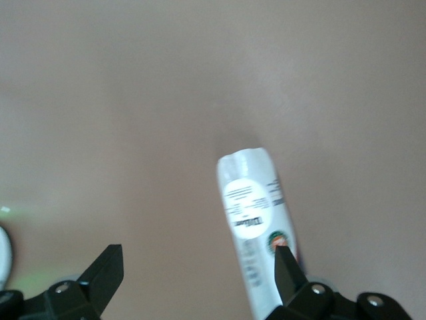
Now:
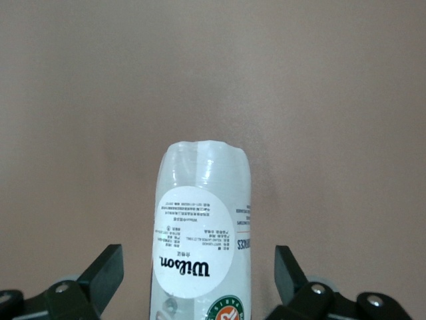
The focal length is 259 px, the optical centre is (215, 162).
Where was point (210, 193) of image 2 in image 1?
[249, 180]
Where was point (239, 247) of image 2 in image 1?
[274, 205]
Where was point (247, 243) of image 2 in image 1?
[279, 201]
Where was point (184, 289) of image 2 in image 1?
[251, 234]
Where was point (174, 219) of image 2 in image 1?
[234, 199]
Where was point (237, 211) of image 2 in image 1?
[267, 185]
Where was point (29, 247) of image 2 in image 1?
[156, 242]
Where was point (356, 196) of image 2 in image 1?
[351, 151]
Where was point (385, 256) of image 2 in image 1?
[381, 185]
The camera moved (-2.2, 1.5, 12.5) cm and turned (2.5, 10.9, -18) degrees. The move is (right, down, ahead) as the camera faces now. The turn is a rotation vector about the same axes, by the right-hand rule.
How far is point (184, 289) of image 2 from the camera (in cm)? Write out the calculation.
In image 1: (251, 234)
Lens distortion: small
Without the rotation = (251, 234) rotated by (-2.5, -10.9, 18) degrees = (176, 246)
Shift in y = 246 - 289 = -43 px
Pixels from centre = 246 - 162 = 84 px
Depth = (focal length · move down - pixels from centre · move ahead) / shift = (259 · 1.5 - 84 · 12.5) / (-43) = (388.5 - 1050) / (-43) = -661.5 / (-43) = 15.4 cm
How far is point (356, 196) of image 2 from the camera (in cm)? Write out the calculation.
In image 1: (351, 151)
Lens distortion: small
Without the rotation = (351, 151) rotated by (-2.5, -10.9, 18) degrees = (290, 195)
Shift in x = 290 - 356 = -66 px
Pixels from centre = 290 - 215 = 75 px
Depth = (focal length · move right - pixels from centre · move ahead) / shift = (259 · (-2.2) - 75 · 12.5) / (-66) = (-569.8 - 937.5) / (-66) = -1507.3 / (-66) = 22.8 cm
